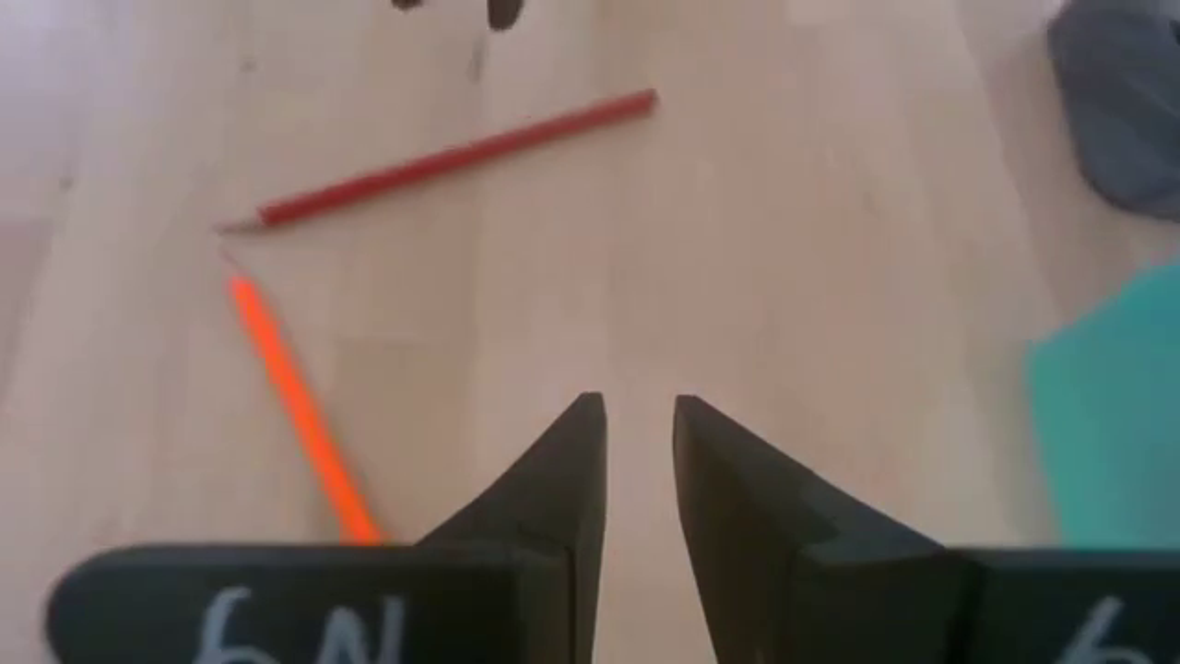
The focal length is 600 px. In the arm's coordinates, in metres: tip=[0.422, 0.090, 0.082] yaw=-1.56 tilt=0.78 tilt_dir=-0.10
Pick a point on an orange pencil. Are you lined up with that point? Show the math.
Orange pencil: pixel (295, 415)
Spot straight below the gripper: (588, 498)
Offset right in the image ≈ -0.094 m
Offset up in the image ≈ 0.022 m
Image right, in the arm's axes = (cos(yaw), sin(yaw)) = (cos(-1.56), sin(-1.56)) = (0.011, -1.000)
Image up, in the arm's axes = (-sin(yaw), cos(yaw)) = (1.000, 0.011)
Move = offset right * image right + offset up * image up = -0.094 * (0.011, -1.000) + 0.022 * (1.000, 0.011) = (0.021, 0.094) m
New position = tip + move = (0.422, 0.090) + (0.021, 0.094) = (0.443, 0.184) m
Distance to move = sqrt(0.021^2 + 0.094^2) = 0.096 m
Lined up (within 0.02 m)? 0.096 >= 0.02, so no
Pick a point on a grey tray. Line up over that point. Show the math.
Grey tray: pixel (1125, 93)
Spot straight below the gripper: (588, 498)
Offset right in the image ≈ 0.233 m
Offset up in the image ≈ 0.170 m
Image right, in the arm's axes = (cos(yaw), sin(yaw)) = (cos(-1.56), sin(-1.56)) = (0.011, -1.000)
Image up, in the arm's axes = (-sin(yaw), cos(yaw)) = (1.000, 0.011)
Move = offset right * image right + offset up * image up = 0.233 * (0.011, -1.000) + 0.170 * (1.000, 0.011) = (0.173, -0.231) m
New position = tip + move = (0.422, 0.090) + (0.173, -0.231) = (0.595, -0.141) m
Distance to move = sqrt(0.173^2 + (-0.231)^2) = 0.289 m
Lined up before moving (within 0.02 m)? 0.289 >= 0.02, so no
